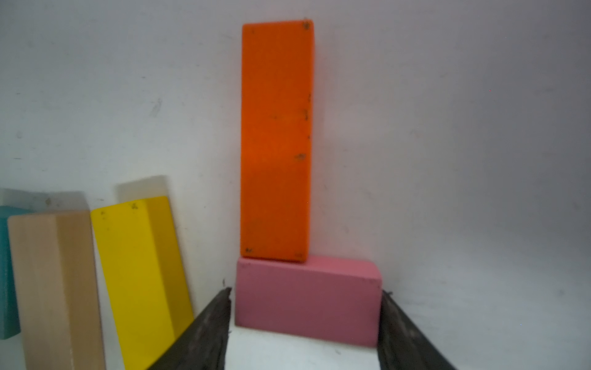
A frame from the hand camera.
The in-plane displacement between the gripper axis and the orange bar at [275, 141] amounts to 1 cm left and 7 cm up.
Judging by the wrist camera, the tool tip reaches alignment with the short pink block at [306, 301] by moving up.
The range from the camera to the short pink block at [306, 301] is 8 cm.
